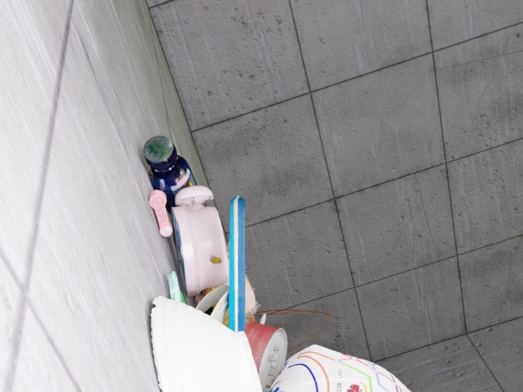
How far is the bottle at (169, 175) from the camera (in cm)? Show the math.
Opposite edges: (147, 140), (183, 188)
Actual size ≈ 8.2 cm
Size in pixels = sqrt((183 - 147)^2 + (188 - 140)^2) = 60 px
Focal length ≈ 740 px
Distance = focal length * actual size / size in pixels = 740 * 8.2 / 60 = 101.1 cm
